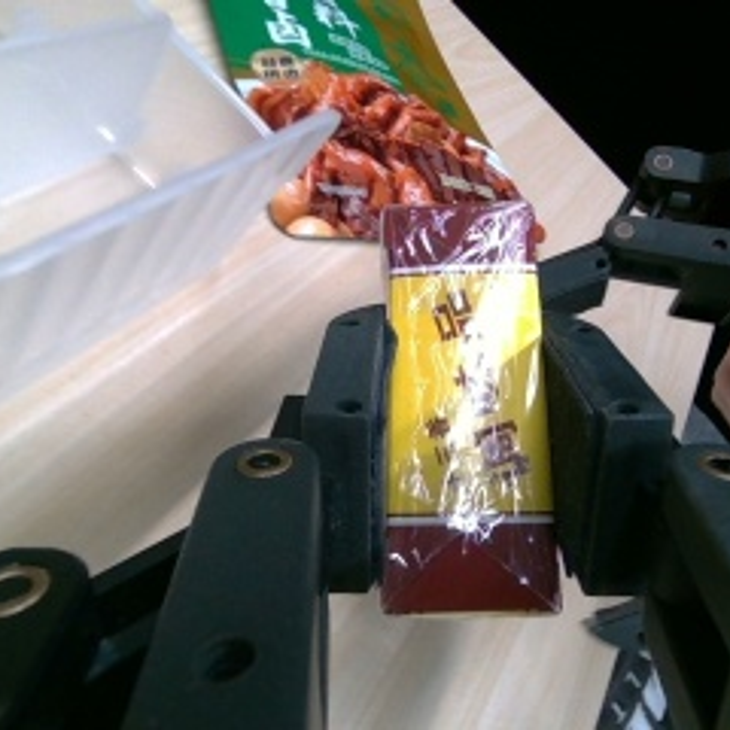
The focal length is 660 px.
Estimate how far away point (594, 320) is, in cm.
37.1
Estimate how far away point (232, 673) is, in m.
0.053
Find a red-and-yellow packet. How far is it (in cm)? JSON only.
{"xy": [466, 412], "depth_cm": 10.5}
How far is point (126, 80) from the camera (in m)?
0.209
